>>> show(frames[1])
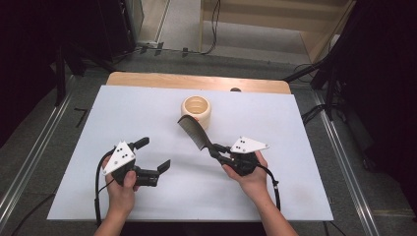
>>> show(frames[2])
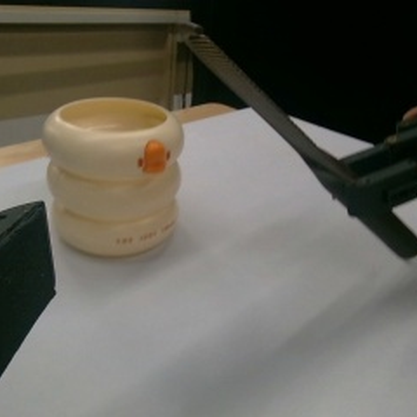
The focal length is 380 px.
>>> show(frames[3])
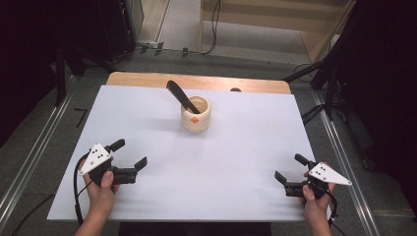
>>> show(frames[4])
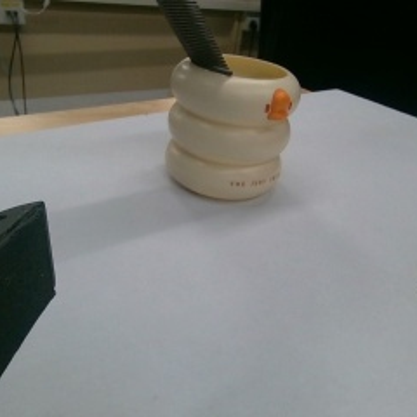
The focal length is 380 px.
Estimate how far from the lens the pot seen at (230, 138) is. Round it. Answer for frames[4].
About 28 centimetres from the camera.

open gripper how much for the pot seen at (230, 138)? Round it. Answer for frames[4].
Best guess: 10 centimetres.

